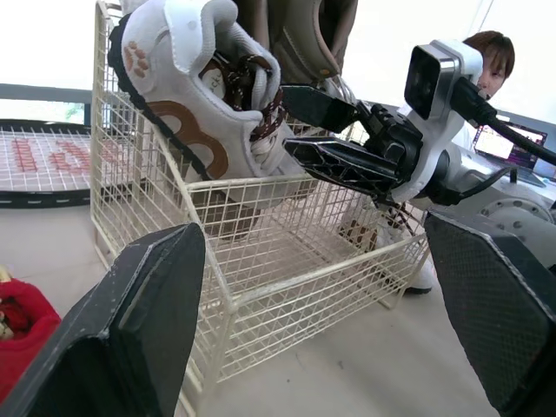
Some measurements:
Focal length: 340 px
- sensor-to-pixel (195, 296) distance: 0.090 metres
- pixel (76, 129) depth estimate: 0.585 metres
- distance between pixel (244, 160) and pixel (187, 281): 0.145 metres
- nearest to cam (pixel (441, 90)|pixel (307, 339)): Pixel (441, 90)
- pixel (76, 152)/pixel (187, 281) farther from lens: Pixel (76, 152)
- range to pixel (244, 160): 0.218 metres
